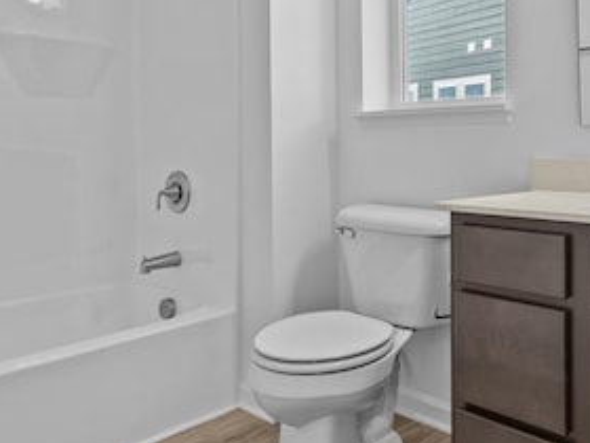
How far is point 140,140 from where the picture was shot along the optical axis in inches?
108

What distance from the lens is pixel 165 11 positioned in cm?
255

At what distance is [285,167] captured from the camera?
7.19 ft

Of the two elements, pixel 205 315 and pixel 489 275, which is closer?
pixel 489 275

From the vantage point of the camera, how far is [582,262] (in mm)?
1231

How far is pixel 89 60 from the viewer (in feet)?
8.44

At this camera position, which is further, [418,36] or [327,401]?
[418,36]

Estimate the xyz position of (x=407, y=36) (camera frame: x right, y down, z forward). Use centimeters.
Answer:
(46, -75, 228)

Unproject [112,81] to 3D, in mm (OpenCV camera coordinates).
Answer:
(-826, -647, 2648)

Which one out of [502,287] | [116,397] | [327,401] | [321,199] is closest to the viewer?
[502,287]

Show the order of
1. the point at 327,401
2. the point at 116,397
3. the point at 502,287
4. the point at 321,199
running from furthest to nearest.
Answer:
the point at 321,199 → the point at 116,397 → the point at 327,401 → the point at 502,287

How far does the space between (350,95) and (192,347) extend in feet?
3.63

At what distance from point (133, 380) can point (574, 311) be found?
1364mm

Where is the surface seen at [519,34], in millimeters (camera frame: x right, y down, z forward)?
(718, -598, 1795)

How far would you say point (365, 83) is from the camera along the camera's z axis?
2238 mm

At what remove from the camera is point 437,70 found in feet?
7.19

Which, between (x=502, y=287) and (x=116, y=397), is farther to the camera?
(x=116, y=397)

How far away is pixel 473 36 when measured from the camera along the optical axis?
2053 mm

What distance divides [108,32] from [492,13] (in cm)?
167

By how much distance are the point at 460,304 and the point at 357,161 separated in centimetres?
97

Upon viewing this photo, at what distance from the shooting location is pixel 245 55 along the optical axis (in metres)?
2.22

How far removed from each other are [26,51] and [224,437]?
1698 mm

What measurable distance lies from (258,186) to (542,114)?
103 centimetres
